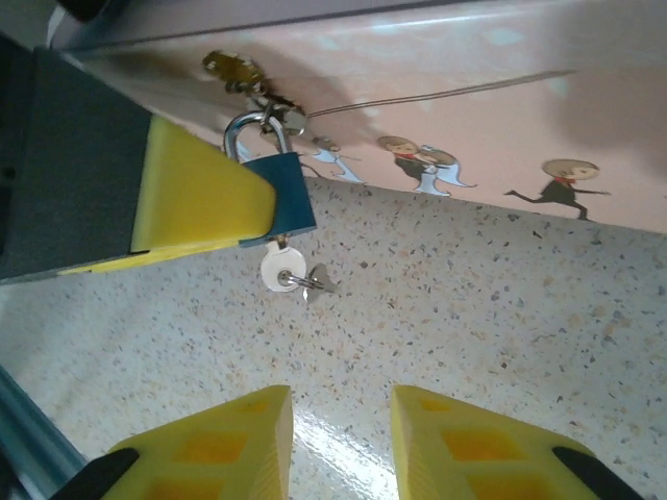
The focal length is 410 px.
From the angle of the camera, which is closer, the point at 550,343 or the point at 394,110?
the point at 394,110

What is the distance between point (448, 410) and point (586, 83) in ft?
0.216

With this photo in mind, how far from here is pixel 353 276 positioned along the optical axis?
20.3 centimetres

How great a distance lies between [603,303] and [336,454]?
13.2cm

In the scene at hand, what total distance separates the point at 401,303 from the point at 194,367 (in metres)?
0.136

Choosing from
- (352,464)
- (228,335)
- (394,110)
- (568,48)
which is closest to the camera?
(568,48)

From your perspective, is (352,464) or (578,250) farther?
(352,464)

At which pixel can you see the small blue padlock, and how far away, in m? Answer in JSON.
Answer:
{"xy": [283, 198], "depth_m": 0.123}

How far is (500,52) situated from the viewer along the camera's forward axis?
7.4 cm

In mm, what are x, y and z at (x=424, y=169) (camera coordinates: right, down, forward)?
(30, -29, 138)

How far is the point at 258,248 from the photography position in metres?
0.237

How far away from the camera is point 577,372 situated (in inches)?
5.92

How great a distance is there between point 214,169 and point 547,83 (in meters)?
0.080

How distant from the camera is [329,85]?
0.357ft

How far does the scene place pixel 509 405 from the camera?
0.523ft

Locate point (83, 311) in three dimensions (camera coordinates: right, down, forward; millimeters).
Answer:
(-193, 45, 312)

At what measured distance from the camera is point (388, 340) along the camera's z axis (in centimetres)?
18.9

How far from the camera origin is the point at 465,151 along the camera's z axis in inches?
4.55

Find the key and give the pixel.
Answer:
(281, 271)
